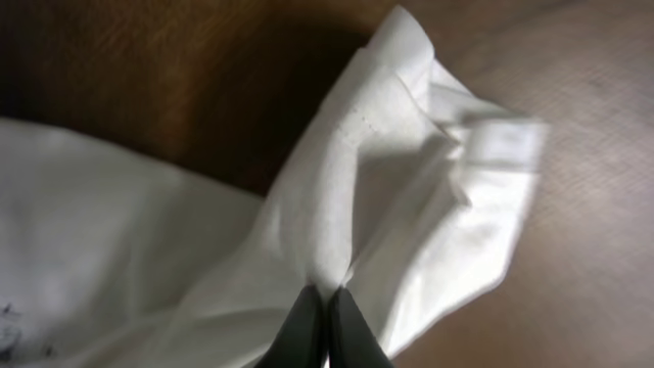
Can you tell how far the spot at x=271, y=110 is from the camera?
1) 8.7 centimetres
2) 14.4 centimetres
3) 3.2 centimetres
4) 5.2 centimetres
2
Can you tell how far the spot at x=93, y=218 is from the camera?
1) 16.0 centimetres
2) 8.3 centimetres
1
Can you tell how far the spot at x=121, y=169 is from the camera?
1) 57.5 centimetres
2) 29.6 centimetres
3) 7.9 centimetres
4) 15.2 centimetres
4
